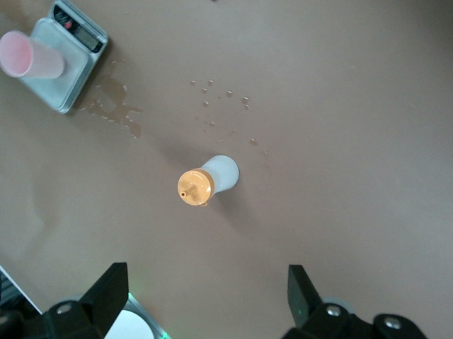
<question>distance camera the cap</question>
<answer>About 40.1cm.</answer>
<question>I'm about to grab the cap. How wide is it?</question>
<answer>About 5.4cm.</answer>
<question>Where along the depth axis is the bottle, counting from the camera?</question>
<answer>About 44.5cm.</answer>
